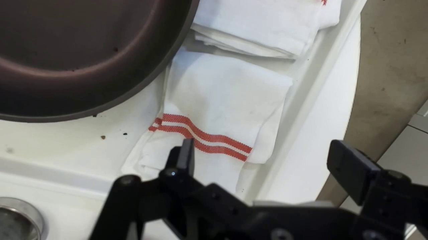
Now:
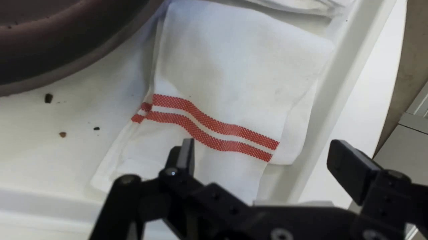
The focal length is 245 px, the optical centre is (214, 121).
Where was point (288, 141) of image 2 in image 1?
[261, 146]
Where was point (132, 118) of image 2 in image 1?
[149, 128]
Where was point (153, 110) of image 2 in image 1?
[162, 124]
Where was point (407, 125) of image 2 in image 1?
[415, 126]
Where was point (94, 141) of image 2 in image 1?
[123, 142]
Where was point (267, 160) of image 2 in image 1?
[244, 160]
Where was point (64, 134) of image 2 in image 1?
[104, 137]
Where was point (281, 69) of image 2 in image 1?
[254, 97]
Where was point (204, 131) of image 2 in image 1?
[197, 139]
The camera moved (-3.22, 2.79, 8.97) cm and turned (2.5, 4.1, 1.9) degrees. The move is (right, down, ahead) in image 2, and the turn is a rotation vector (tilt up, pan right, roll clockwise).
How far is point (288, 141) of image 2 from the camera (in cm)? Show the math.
Same point in image 1: (261, 146)
Lens distortion: small
Corrected for the turn = (261, 146) rotated by (-2.5, -4.1, -1.9) degrees = (244, 155)
Parallax in x = 244 - 288 = -44 px
Pixels from centre = 244 - 214 = 30 px
Depth = (focal length * move right - pixels from centre * move ahead) / parallax = (245 * (-3.22) - 30 * 8.97) / (-44) = (-788.9 - 269.1) / (-44) = -1058 / (-44) = 24.0 cm
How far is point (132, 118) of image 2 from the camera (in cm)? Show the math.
Same point in image 1: (149, 128)
Lens distortion: small
Corrected for the turn = (149, 128) rotated by (-2.5, -4.1, -1.9) degrees = (130, 141)
Parallax in y = 141 - 118 = 23 px
Pixels from centre = 141 - 121 = 20 px
Depth = (focal length * move down - pixels from centre * move ahead) / parallax = (245 * 2.79 - 20 * 8.97) / 23 = (683.55 - 179.4) / 23 = 504.15 / 23 = 21.9 cm
